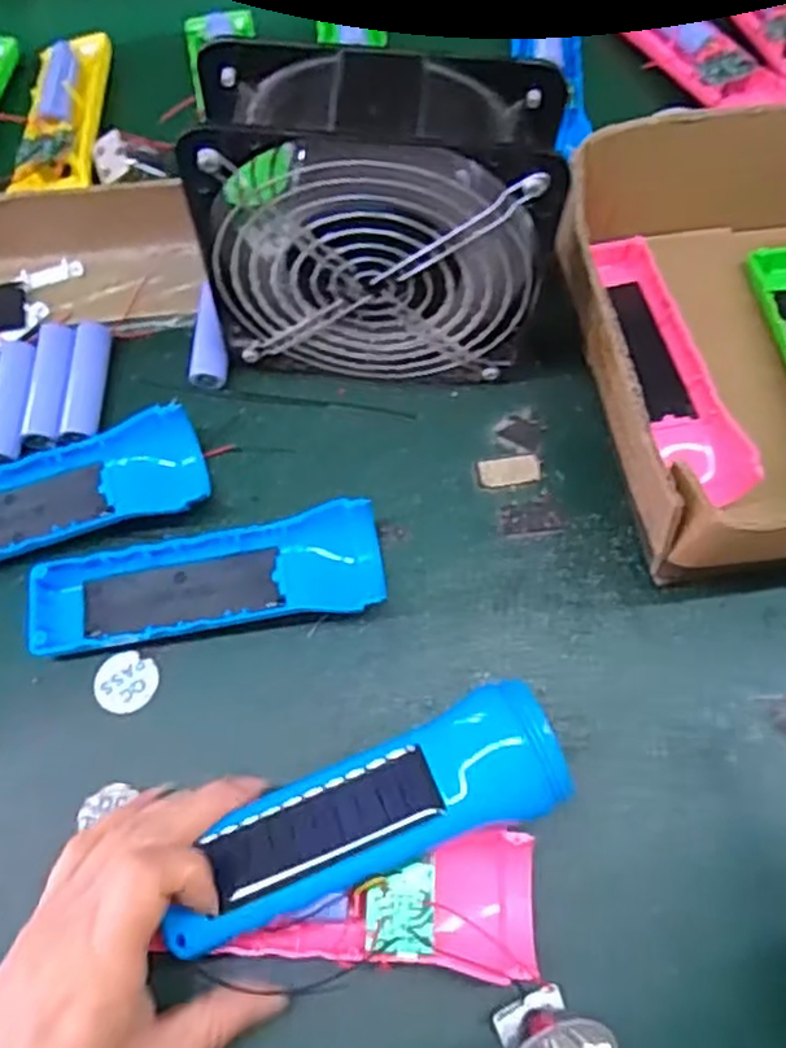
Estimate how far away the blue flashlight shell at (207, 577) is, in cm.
37.4
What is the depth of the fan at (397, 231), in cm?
37.2
